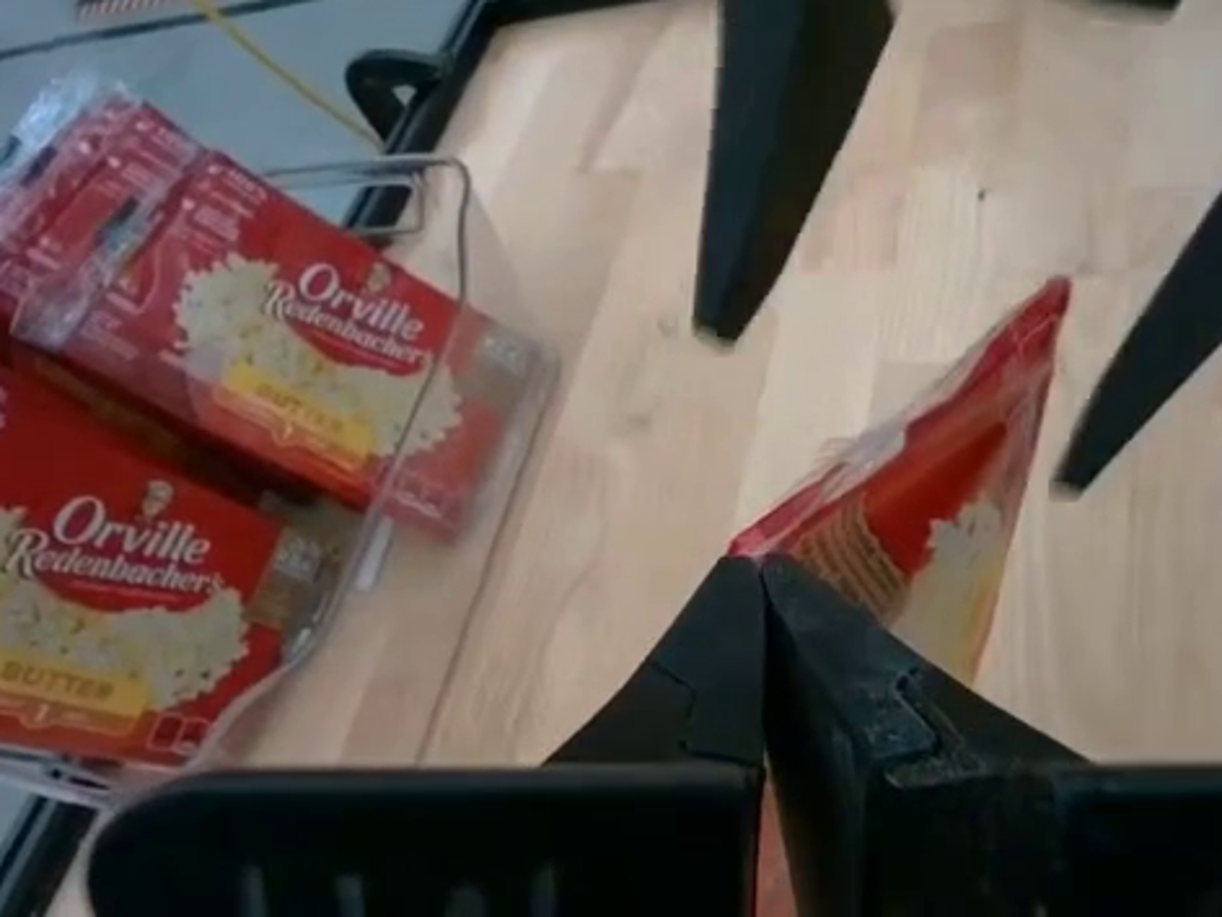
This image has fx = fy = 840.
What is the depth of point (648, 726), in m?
0.064
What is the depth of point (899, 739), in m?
0.061
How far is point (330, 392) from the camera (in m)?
0.338
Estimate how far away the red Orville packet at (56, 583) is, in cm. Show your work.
Physical size ~ 11.3 cm
Edges: (26, 745), (88, 419)
Size in the image = sqrt((88 - 26)**2 + (745 - 419)**2) = 332 px
Distance from the camera = focal length * physical size / size in the image = 840 * 11.3 / 332 = 28.6 cm
